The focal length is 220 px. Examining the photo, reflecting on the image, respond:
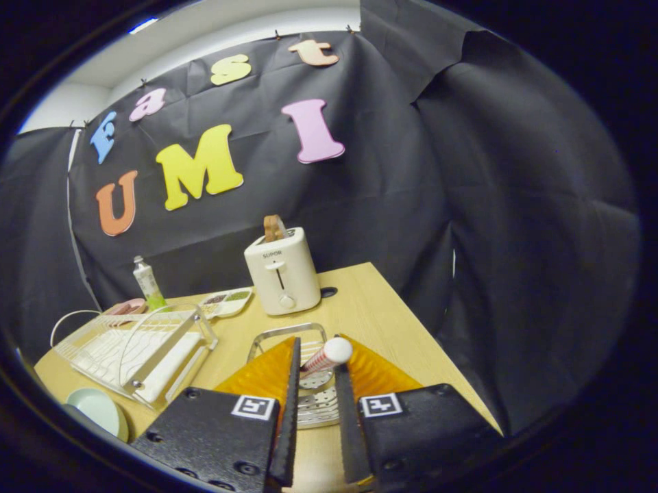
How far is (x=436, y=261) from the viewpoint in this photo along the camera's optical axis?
0.770m

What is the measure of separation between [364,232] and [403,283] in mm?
262

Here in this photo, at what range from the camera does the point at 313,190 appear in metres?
0.697

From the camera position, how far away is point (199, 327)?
1.198ft

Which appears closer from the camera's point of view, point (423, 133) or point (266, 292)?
point (266, 292)

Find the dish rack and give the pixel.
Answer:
[135, 347]

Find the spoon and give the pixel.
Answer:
(328, 356)

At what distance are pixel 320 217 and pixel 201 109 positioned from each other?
0.713m

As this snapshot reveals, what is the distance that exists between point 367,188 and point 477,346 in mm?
783

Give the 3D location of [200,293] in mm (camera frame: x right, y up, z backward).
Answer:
(-482, -201, -713)

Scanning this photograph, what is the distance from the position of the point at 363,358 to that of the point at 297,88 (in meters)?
0.924

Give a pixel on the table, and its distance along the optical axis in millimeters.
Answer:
(379, 308), 375 millimeters

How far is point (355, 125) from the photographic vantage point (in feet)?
2.175

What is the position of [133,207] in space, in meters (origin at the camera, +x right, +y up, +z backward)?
(-0.796, 0.196, -0.622)

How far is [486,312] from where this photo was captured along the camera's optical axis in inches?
22.40

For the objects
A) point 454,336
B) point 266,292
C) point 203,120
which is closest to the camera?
point 266,292

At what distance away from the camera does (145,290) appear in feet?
1.471

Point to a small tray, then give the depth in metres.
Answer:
(225, 300), 0.526 metres

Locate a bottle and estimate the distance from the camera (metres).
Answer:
[149, 283], 0.453 metres

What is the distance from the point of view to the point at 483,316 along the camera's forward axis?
581mm

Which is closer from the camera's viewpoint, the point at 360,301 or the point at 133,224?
the point at 360,301

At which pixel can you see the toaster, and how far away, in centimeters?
(283, 272), 39.4 centimeters

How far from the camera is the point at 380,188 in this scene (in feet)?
2.333
